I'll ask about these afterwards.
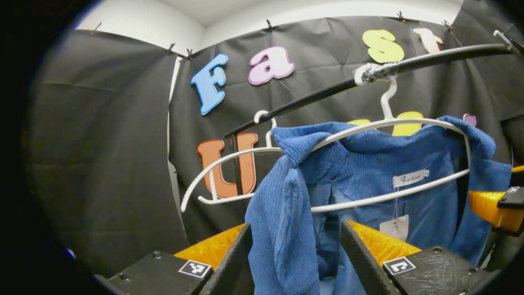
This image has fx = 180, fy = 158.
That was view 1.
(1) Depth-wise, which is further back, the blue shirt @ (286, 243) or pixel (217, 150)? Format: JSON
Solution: {"value": "pixel (217, 150)"}
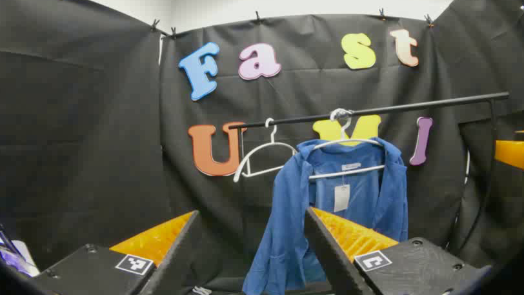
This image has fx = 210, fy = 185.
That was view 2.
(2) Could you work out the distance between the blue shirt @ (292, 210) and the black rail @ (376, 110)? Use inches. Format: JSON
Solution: {"value_in": 13.5}
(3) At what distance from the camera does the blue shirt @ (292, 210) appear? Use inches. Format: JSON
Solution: {"value_in": 19.2}
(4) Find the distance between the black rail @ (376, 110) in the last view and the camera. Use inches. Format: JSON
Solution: {"value_in": 17.3}
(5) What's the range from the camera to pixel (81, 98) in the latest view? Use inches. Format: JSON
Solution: {"value_in": 23.5}
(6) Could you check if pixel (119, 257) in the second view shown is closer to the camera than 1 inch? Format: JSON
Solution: {"value": false}
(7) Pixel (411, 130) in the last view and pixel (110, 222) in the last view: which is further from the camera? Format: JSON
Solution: {"value": "pixel (411, 130) in the last view"}
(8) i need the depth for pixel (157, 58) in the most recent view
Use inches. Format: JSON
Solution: {"value_in": 38.6}
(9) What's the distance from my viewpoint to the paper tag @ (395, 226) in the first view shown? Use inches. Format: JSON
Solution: {"value_in": 6.4}
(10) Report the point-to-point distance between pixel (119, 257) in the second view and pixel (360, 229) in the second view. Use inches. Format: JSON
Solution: {"value_in": 5.2}
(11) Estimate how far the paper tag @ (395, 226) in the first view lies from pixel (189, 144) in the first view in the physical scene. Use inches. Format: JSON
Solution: {"value_in": 33.8}
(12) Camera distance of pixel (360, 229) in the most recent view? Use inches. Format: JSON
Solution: {"value_in": 4.3}
